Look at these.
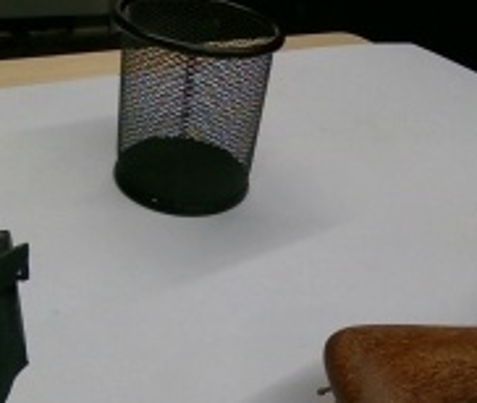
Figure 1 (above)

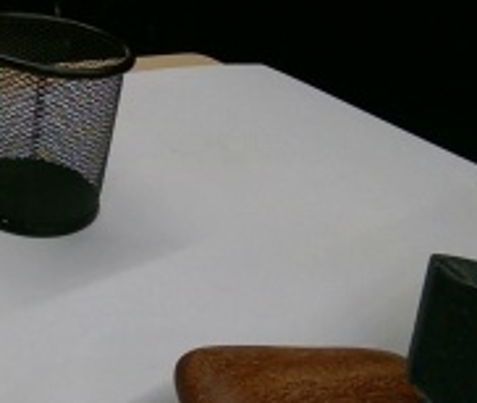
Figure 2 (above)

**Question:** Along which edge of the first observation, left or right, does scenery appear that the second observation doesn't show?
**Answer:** Left

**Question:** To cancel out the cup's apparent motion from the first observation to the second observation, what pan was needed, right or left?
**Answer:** Left

